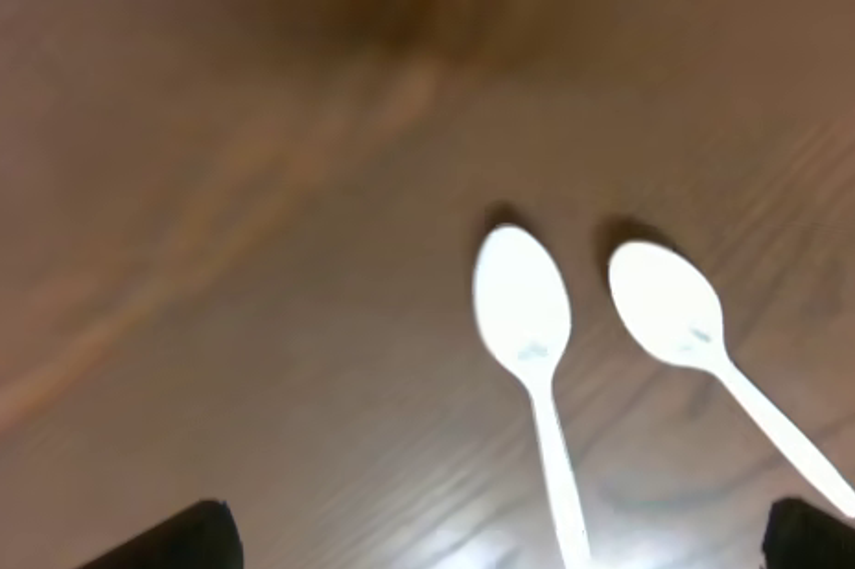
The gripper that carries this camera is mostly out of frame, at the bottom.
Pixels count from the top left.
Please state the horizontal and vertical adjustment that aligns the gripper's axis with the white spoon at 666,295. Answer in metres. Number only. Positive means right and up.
[0.074, -0.022]

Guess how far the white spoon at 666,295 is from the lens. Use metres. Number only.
0.254

